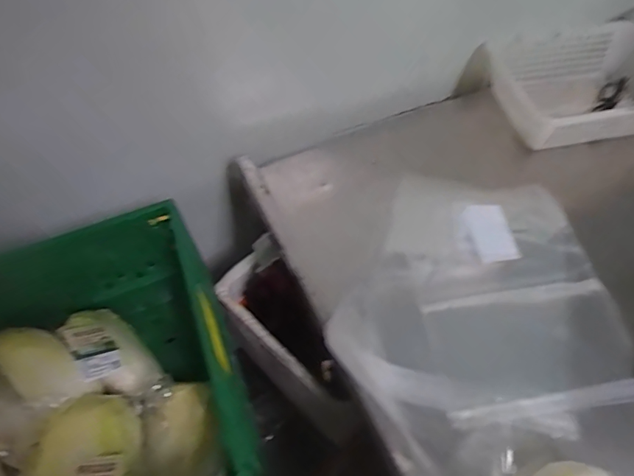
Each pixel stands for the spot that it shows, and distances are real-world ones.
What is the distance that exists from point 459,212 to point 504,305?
15.6 cm

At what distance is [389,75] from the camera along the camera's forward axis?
0.816 meters

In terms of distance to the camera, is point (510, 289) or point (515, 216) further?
point (515, 216)

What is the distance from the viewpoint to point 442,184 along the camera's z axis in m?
0.746

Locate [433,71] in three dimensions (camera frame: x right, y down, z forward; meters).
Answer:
(0.218, -0.310, 0.853)

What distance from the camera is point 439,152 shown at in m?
0.788

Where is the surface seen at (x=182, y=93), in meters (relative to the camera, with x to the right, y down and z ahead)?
(-0.171, -0.185, 0.603)

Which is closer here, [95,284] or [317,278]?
[317,278]

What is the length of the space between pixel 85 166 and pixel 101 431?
0.350 meters

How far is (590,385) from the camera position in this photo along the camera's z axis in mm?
538

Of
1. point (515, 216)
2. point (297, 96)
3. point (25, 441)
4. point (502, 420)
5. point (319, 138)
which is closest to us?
point (502, 420)

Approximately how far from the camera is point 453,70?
867 mm

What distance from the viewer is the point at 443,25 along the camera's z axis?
78.8 centimetres

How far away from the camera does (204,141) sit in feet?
2.402

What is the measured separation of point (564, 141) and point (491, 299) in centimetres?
33.2

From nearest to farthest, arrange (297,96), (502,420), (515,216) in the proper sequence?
(502,420) → (515,216) → (297,96)

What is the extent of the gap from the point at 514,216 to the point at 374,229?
0.214 m

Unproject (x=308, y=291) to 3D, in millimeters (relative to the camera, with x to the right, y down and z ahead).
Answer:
(-10, 67, 587)

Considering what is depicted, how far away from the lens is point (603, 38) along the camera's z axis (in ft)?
2.745

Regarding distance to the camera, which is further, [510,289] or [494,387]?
[510,289]

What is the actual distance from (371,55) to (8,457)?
2.445ft

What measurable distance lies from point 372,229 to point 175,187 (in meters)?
0.350

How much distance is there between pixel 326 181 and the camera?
0.749 m
